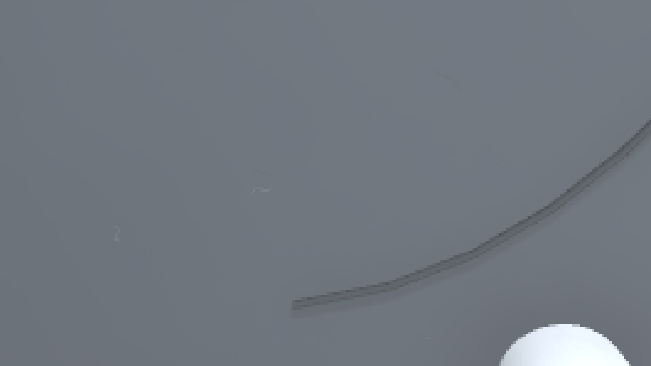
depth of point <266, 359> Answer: 43 centimeters.
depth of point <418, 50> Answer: 38 centimeters.
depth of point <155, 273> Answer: 42 centimeters.
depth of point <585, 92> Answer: 39 centimeters.
